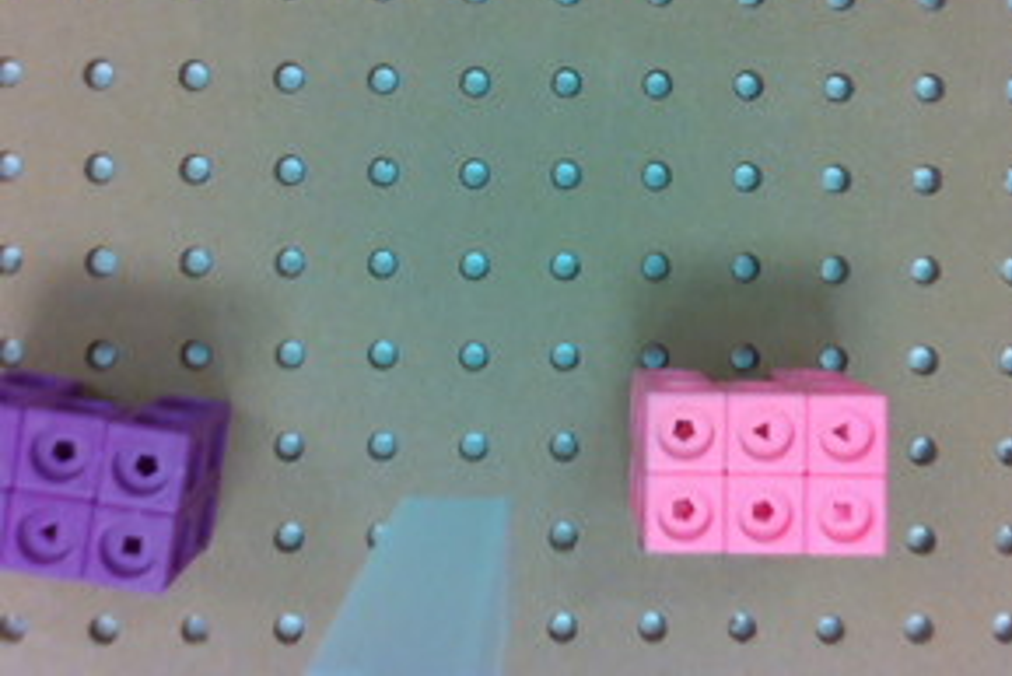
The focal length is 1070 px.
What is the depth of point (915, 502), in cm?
28.7
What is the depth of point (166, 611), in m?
0.281
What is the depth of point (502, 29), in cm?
28.2
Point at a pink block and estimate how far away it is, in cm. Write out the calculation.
Position in the image: (845, 509)
Edges: (807, 516), (884, 516)
Apparent span = 884 - 807 = 77 px
Real span ≈ 1.8 cm
Distance from the camera = focal length * real span / apparent span = 1070 * 1.8 / 77 = 25.0 cm
